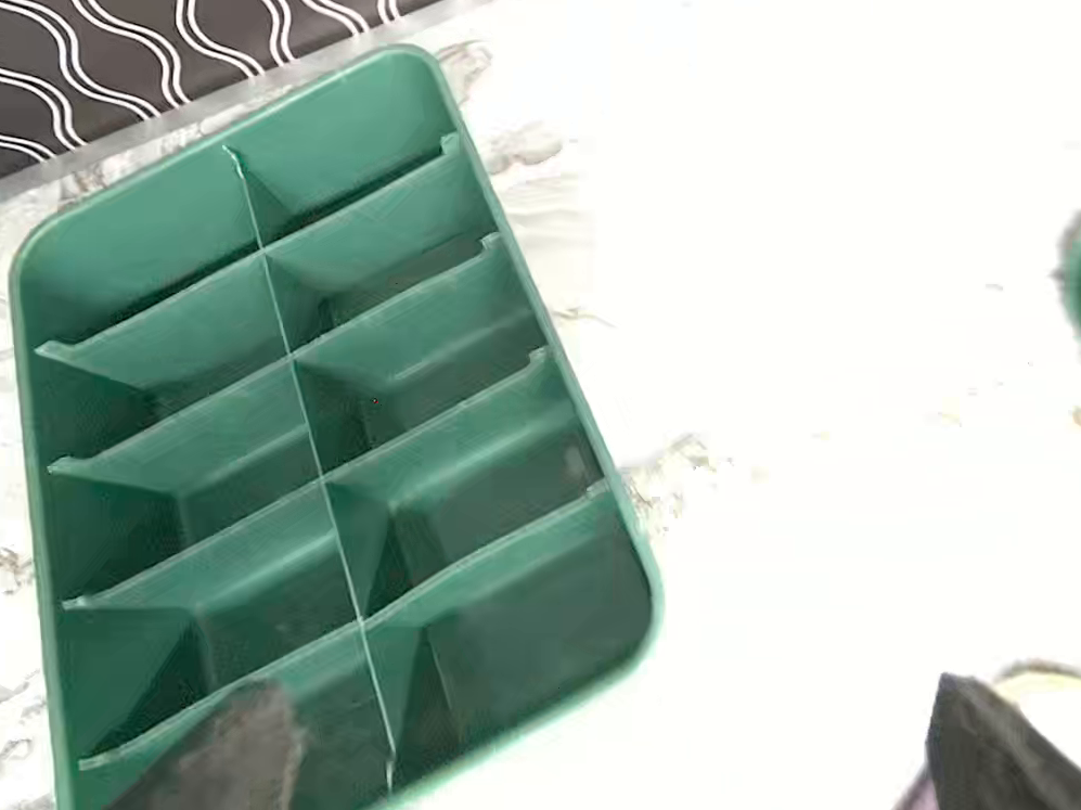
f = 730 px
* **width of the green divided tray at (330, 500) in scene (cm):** 23.3
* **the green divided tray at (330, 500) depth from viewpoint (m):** 0.308
